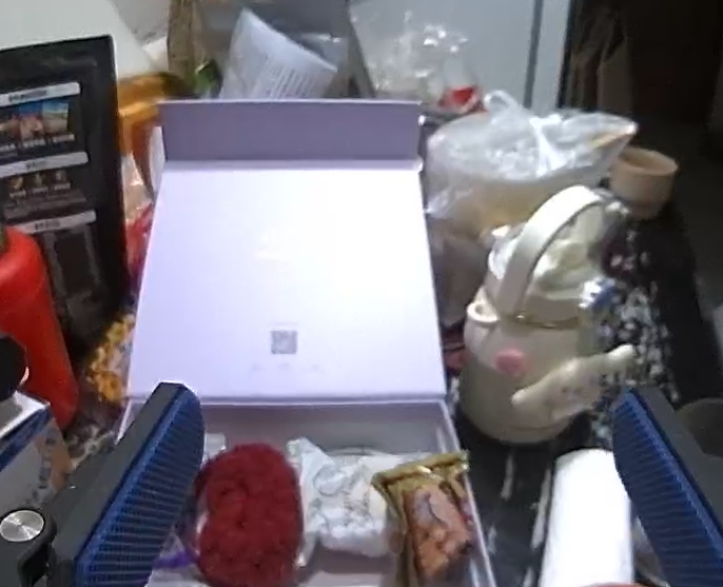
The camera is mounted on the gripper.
What is the distance between the camera and the cream kettle at pixel (539, 328)?
(1) 16.5 inches (2) 10.0 inches
=> 1
If I'm looking through this camera, how far away is the white patterned pouch at pixel (338, 496)?
(1) 15.2 inches (2) 29.1 inches
=> 1
How far is the snack bag at pixel (431, 517) from where the picture was taken?
(1) 13.1 inches (2) 25.6 inches (3) 6.7 inches (4) 50.1 inches
=> 1
Is it the case that the surface at (404, 360) is closer to the camera than the surface at (446, 21)?
(1) Yes (2) No
=> 1
